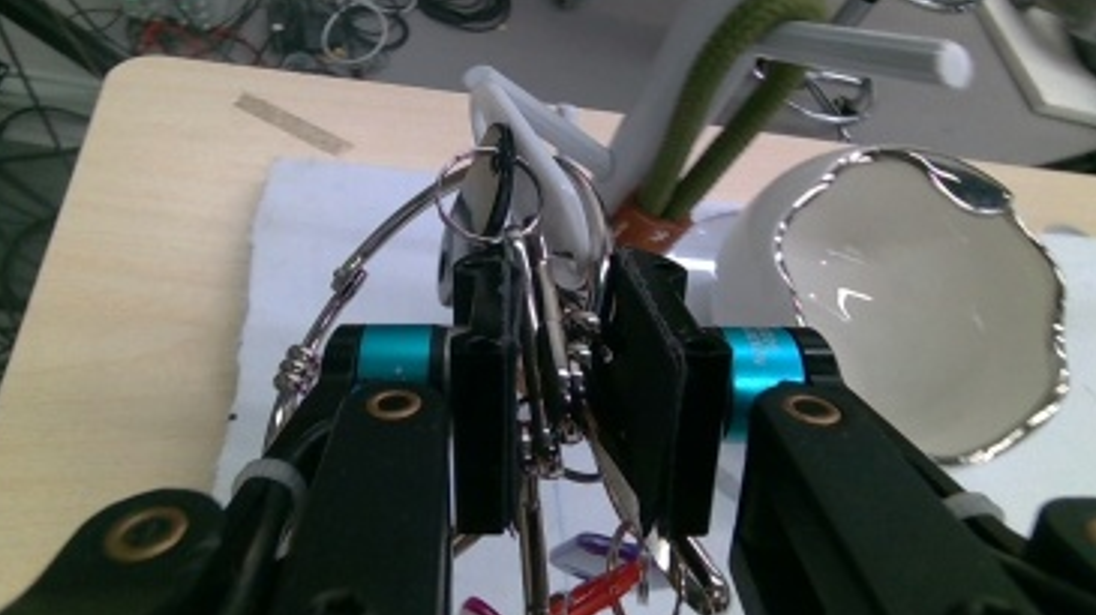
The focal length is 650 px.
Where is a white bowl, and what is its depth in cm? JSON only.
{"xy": [878, 250], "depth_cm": 30.7}
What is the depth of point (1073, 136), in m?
1.73
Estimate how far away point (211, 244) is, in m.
0.31
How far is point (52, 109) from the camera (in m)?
1.00
